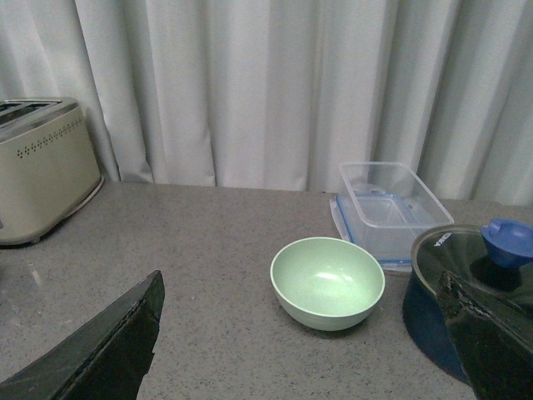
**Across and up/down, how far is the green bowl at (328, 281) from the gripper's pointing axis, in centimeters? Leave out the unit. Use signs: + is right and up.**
[7.3, -24.0]

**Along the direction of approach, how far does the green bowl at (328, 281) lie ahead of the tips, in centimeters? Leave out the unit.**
25.5

